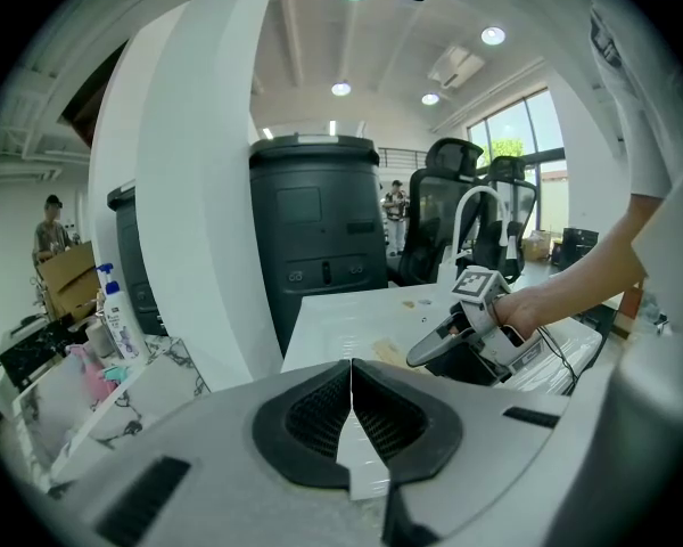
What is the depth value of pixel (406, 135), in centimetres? 454.2
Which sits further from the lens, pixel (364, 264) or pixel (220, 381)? pixel (364, 264)
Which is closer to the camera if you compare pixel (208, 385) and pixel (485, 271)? pixel (485, 271)
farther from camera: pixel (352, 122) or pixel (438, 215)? pixel (352, 122)
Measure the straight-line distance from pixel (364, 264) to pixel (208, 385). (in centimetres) 66.1
